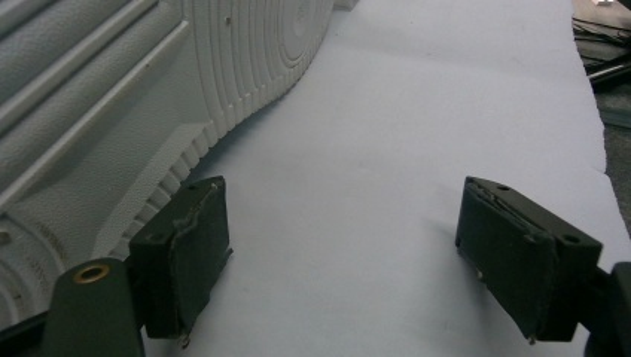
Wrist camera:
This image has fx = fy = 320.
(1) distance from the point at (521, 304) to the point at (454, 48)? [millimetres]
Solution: Approximately 156 mm
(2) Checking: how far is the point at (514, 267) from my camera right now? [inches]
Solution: Approximately 2.7 in
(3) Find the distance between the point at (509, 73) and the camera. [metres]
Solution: Approximately 0.167 m
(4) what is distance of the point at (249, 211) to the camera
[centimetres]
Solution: Approximately 11.9 cm
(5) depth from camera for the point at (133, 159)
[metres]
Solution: Approximately 0.088 m
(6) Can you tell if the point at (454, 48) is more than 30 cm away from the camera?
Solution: No
